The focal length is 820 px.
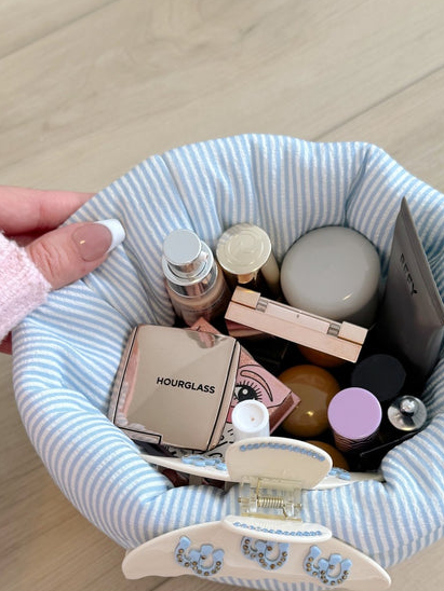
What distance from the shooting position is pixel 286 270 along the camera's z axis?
0.54 meters

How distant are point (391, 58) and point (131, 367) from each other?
0.39m

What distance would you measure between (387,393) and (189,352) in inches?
5.0

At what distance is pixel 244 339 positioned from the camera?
0.55 metres

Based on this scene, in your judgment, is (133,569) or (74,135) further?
(74,135)

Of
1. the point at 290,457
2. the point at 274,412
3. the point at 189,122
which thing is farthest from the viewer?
the point at 189,122

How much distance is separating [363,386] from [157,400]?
0.43 feet

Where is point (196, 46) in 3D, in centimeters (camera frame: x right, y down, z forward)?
(-2, -22, 77)

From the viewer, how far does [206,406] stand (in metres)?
0.51

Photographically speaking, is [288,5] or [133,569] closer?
[133,569]

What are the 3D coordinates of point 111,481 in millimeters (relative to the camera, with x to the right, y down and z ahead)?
(-60, 101, 441)

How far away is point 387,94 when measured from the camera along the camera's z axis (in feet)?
2.41

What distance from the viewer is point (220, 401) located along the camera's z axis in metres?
0.51

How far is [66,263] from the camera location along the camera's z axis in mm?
512

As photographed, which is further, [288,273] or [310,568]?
[288,273]

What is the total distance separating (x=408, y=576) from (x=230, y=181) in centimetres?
31

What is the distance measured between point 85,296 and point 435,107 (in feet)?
1.22

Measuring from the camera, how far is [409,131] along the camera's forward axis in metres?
0.72

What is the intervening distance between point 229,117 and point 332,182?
9.4 inches

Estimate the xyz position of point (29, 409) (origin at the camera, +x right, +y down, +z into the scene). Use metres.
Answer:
(-0.11, 0.07, 0.47)

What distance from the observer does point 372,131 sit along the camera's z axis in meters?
0.72

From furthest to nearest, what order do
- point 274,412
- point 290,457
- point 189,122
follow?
point 189,122 > point 274,412 > point 290,457

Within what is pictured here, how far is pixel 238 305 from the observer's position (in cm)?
52
